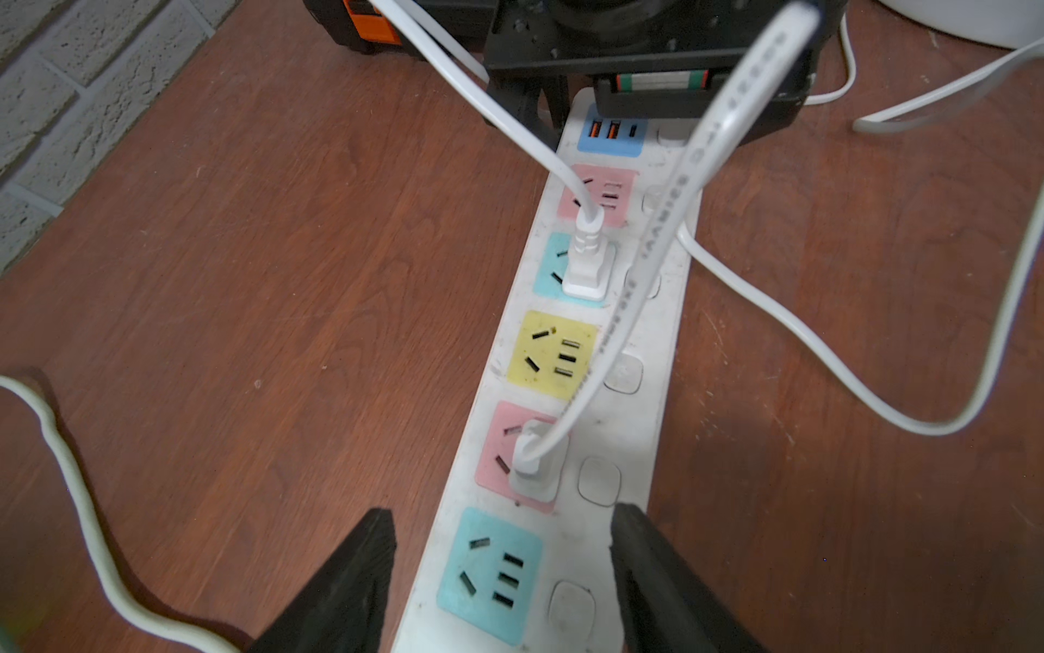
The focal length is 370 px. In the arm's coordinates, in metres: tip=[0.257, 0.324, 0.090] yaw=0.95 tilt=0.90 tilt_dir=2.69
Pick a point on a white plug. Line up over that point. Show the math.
White plug: at (534, 477)
Going straight down, the gripper lands at: (539, 519)
Offset right in the image: about -0.001 m
Offset up in the image: about 0.015 m
Image right, in the arm's axes = (cos(yaw), sin(yaw)) = (cos(0.95), sin(0.95)) = (0.582, 0.813)
Image up, in the arm's axes = (-sin(yaw), cos(yaw)) = (-0.813, 0.582)
Move = offset right * image right + offset up * image up = -0.001 * (0.582, 0.813) + 0.015 * (-0.813, 0.582) = (-0.013, 0.008) m
New position = tip + move = (0.257, 0.324) + (-0.013, 0.008) = (0.244, 0.332) m
Length of the move = sqrt((-0.013)^2 + 0.008^2) = 0.015 m
Lined up already (within 0.02 m)? 0.015 < 0.02, so yes
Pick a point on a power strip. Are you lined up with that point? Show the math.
Power strip: at (513, 583)
Going straight down, the gripper lands at: (539, 519)
Offset right in the image: about -0.011 m
Offset up in the image: about -0.020 m
Image right, in the arm's axes = (cos(yaw), sin(yaw)) = (cos(0.95), sin(0.95)) = (0.582, 0.813)
Image up, in the arm's axes = (-sin(yaw), cos(yaw)) = (-0.813, 0.582)
Move = offset right * image right + offset up * image up = -0.011 * (0.582, 0.813) + (-0.020) * (-0.813, 0.582) = (0.010, -0.021) m
New position = tip + move = (0.257, 0.324) + (0.010, -0.021) = (0.267, 0.303) m
Length of the move = sqrt(0.010^2 + (-0.021)^2) = 0.023 m
Lined up (within 0.02 m)? 0.023 >= 0.02, so no
